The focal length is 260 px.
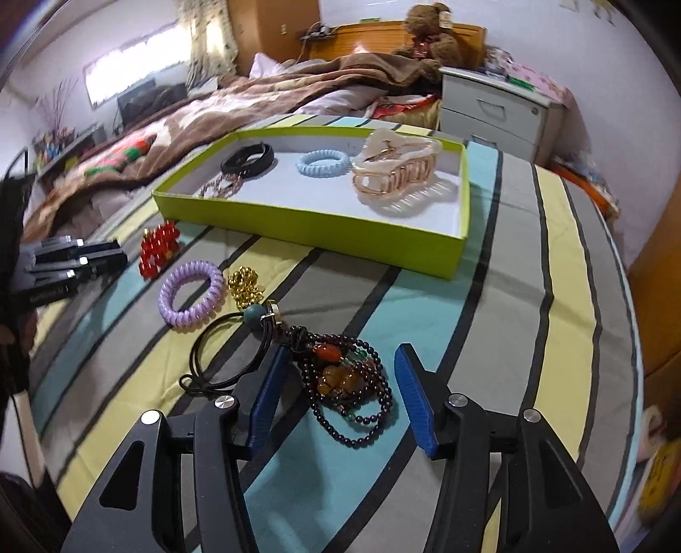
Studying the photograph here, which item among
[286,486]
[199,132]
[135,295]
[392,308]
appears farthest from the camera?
[199,132]

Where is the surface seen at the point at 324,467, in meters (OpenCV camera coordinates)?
(-0.006, 0.079, 0.094)

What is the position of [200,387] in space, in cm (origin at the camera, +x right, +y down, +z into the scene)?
(-7.3, 5.3, 11.6)

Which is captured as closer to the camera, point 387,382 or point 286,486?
point 286,486

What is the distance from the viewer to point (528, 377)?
0.11 meters

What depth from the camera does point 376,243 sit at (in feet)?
0.49

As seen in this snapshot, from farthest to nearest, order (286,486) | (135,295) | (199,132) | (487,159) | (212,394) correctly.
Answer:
(199,132), (487,159), (135,295), (212,394), (286,486)

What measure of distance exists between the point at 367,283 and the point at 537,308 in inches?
4.46

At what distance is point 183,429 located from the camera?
0.06m

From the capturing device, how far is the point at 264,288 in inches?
6.22

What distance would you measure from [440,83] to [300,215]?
1.02 metres

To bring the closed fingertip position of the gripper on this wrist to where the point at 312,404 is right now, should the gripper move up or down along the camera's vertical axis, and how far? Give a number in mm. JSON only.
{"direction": "down", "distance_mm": 18}

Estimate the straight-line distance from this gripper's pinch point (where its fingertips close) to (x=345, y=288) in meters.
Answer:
0.04

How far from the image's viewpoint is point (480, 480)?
4.3 cm

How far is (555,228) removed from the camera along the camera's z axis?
0.587 feet

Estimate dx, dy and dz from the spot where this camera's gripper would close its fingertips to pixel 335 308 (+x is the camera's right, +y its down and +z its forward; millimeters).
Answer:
(-3, -24, 16)

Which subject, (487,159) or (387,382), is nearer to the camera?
(387,382)

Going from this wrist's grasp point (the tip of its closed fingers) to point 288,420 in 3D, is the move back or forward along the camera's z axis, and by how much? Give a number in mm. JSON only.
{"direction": "back", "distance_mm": 21}

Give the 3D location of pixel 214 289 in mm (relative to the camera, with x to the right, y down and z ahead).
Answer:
(-78, 2, 151)

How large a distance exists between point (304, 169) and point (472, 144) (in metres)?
0.24

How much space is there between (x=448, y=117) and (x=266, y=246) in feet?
3.06

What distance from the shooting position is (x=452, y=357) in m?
0.12

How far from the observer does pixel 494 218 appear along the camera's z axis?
18.7cm

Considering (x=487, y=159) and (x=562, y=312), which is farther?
(x=487, y=159)

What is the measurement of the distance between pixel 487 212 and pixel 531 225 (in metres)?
0.04

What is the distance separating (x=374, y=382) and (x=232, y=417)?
0.214ft

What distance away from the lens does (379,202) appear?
199 mm
